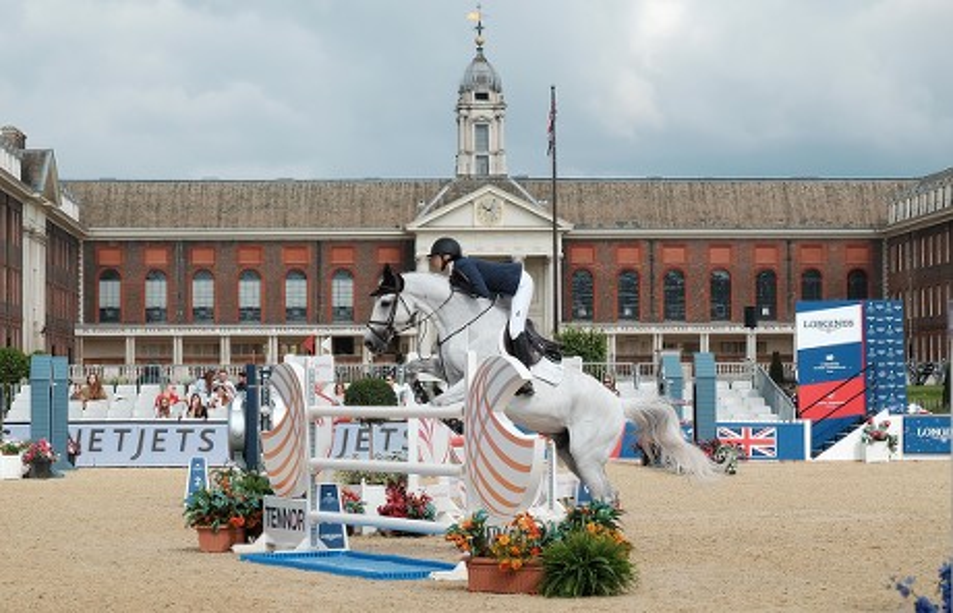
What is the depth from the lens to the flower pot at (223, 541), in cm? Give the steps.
Edge pixels: (197, 539), (245, 540)
Real size parallel to the image plane ≈ 38.5 cm
Apparent size = √((245 - 197)² + (540 - 539)²) = 48 px
Focal length ≈ 2020 px
Distance from the camera = focal length × real size / apparent size = 2020 × 38.5 / 48 = 1620.2 cm
